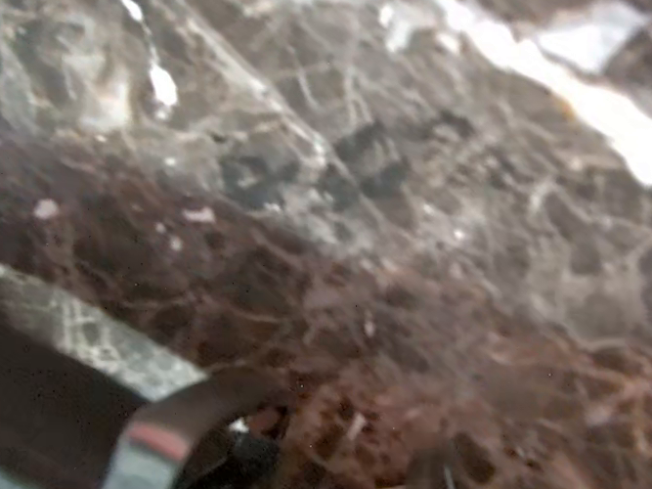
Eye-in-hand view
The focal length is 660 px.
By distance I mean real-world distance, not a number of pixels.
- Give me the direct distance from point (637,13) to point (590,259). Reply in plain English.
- The vector from point (637,13) to point (590,259) has a length of 0.032 meters.
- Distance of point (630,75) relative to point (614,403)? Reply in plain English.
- distance from point (614,403) to point (630,75) is roughly 0.042 meters
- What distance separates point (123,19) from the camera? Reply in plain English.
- Along the camera's viewing axis, point (123,19) is 0.117 meters out.
